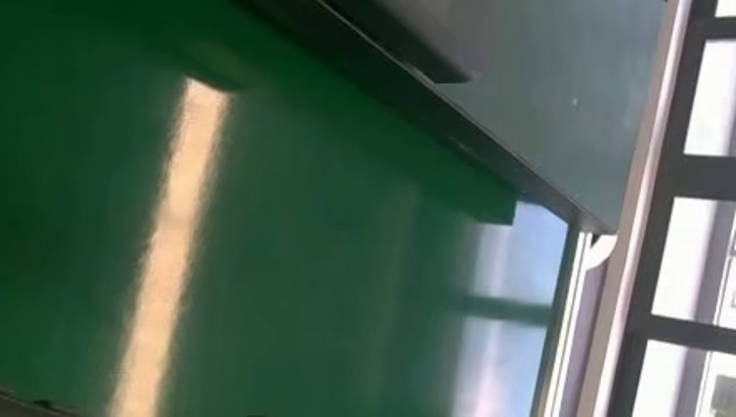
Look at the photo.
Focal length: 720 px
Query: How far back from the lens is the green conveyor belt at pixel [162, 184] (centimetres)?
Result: 29.9 centimetres
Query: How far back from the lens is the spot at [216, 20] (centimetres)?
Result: 31.3 centimetres
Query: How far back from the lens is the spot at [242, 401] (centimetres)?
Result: 34.2 centimetres
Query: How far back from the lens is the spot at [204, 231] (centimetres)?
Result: 31.8 centimetres
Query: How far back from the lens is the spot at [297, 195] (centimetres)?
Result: 36.1 centimetres
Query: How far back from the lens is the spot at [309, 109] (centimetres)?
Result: 36.2 centimetres
